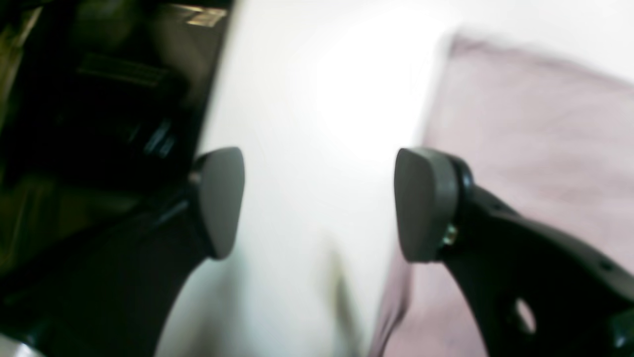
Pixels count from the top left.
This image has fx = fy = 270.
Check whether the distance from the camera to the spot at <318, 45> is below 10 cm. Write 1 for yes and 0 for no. 0
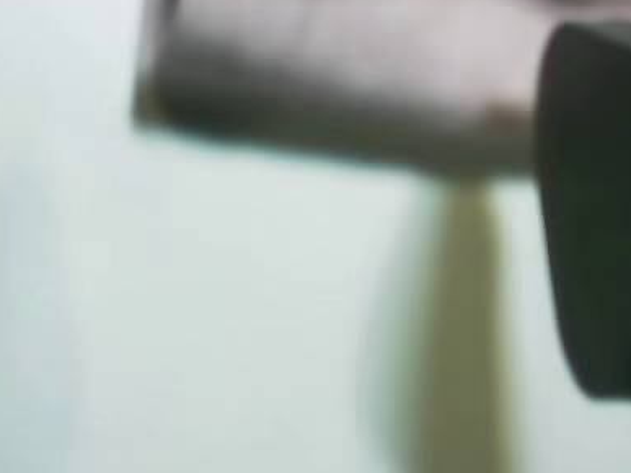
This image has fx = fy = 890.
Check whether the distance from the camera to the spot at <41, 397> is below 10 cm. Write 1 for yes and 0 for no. 0
